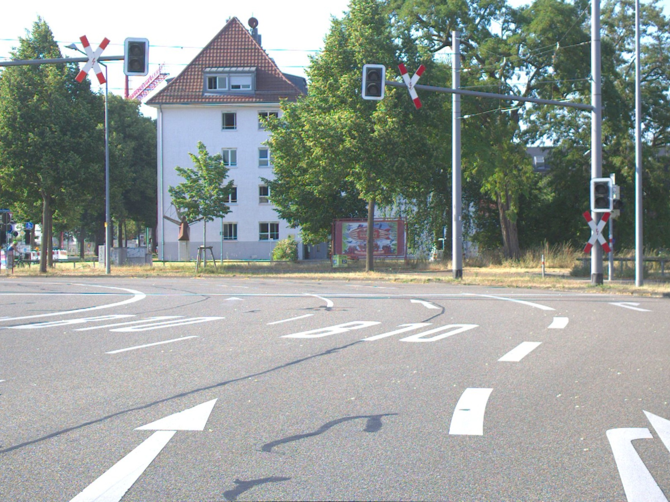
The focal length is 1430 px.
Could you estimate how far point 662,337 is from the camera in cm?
2058

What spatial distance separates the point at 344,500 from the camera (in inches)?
323

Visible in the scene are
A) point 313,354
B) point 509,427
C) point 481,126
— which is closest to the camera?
point 509,427

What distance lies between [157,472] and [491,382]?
6.01 meters

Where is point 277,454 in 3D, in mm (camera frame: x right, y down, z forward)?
(-389, 1373, 9718)

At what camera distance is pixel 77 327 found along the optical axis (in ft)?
70.8

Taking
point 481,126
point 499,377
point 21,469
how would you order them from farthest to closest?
point 481,126
point 499,377
point 21,469

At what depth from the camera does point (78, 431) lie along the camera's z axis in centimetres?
1083

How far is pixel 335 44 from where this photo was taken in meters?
54.8

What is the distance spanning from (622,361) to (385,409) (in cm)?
556

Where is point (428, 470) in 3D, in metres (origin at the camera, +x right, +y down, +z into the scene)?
(0.60, 1.40, 9.18)

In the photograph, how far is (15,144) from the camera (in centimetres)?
6587

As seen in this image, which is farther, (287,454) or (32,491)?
(287,454)

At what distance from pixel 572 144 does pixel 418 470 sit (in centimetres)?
6015

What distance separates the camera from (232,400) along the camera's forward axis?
12667 millimetres

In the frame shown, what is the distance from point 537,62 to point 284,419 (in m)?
49.9

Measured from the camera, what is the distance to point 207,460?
30.8ft

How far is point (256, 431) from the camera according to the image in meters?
10.8

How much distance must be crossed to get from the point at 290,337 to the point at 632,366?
18.0 ft

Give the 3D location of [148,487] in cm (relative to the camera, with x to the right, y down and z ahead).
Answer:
(-111, 140, 854)

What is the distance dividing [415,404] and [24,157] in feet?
183

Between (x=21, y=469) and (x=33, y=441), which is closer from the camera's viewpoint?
(x=21, y=469)
